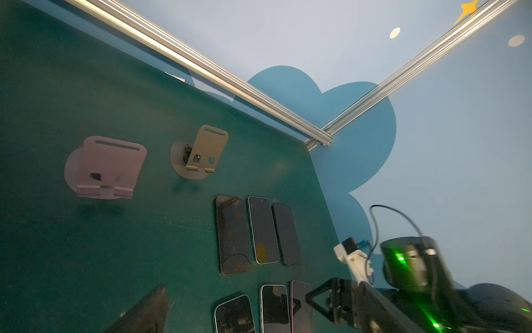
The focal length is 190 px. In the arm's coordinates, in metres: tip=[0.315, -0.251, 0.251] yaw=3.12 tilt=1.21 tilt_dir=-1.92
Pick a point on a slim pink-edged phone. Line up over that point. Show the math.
Slim pink-edged phone: pixel (302, 315)
Spot straight below the gripper: (139, 317)
Error right in the picture ≈ 0.321 m
Error up in the picture ≈ 0.011 m
Picture right, in the arm's axes = (cos(yaw), sin(yaw)) = (cos(3.12), sin(3.12)) = (-1.000, 0.022)
Picture up, in the arm's axes = (-sin(yaw), cos(yaw)) = (-0.022, -1.000)
Move = error right · picture right + error up · picture up = 0.321 · (-1.000, 0.022) + 0.011 · (-0.022, -1.000) = (-0.321, -0.004) m
New position = tip + move = (0.315, -0.251) + (-0.321, -0.004) = (-0.006, -0.255) m
Length of the move = √((-0.321)² + (-0.004)²) = 0.321 m
Lined up before the move (within 0.02 m)? 0.321 ≥ 0.02, so no
